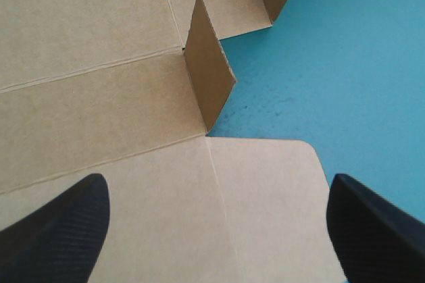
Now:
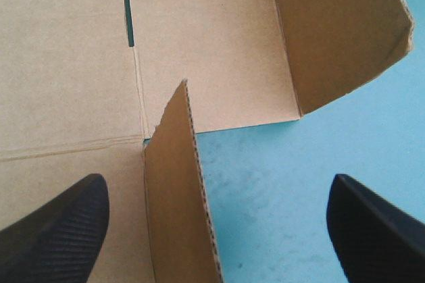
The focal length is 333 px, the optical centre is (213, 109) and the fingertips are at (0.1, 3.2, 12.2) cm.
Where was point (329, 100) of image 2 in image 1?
[282, 6]
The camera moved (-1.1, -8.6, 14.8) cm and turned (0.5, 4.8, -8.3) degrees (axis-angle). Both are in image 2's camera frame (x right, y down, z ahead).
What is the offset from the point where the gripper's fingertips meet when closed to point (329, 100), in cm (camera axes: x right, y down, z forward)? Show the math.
Match in image 1: (282, 6)
Lens distortion: small
Without the rotation = (282, 6) rotated by (-0.5, -4.8, 8.3) degrees = (267, 20)
Shift in y = 20 − 100 = -80 px
Pixels from centre = 20 − 109 = -89 px
Depth = (focal length × move down − pixels from centre × move ahead) / shift = (333 × (-8.6) − (-89) × 14.8) / (-80) = (-2863.8 − (-1317.2)) / (-80) = -1546.6 / (-80) = 19.3 cm
Right of the camera = (x − centre x) × depth / focal length = (329 − 213) × 19.3 / 333 = 6.7 cm
Down from the camera = (y − centre y) × depth / focal length = (100 − 109) × 19.3 / 333 = -0.5 cm
Offset = (right, down, depth) − fingertips = (6.7, -0.5, 19.3) − (0.1, 3.2, 12.2) = (6.6, -3.7, 7.1) cm
Between the fingers? no
